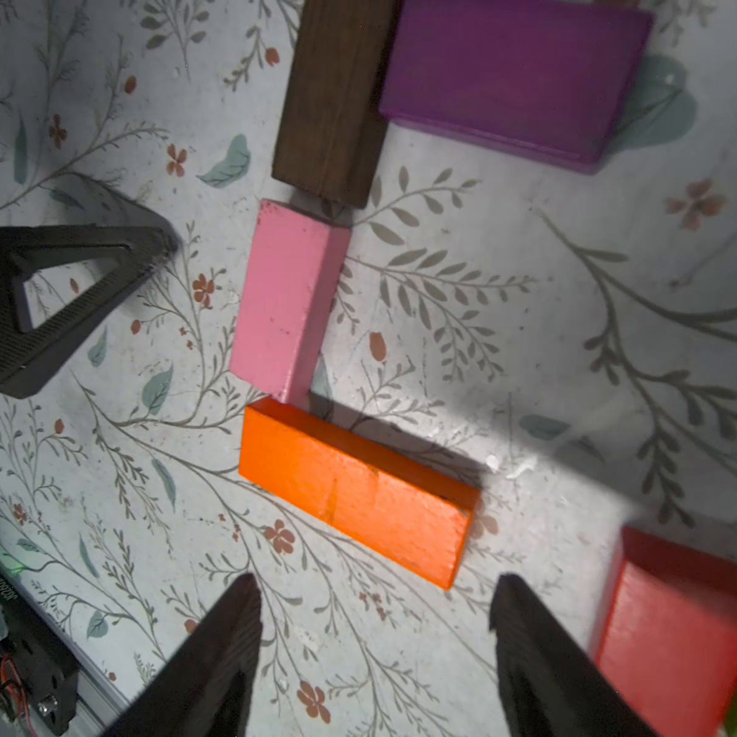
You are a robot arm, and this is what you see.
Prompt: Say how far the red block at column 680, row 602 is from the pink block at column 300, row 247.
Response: About 13.7 centimetres

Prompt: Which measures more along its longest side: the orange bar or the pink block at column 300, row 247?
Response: The orange bar

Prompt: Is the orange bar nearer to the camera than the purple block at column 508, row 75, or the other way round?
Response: The purple block

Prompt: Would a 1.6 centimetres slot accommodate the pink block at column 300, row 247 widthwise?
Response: No

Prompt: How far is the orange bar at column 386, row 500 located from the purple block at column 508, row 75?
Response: About 11.6 centimetres

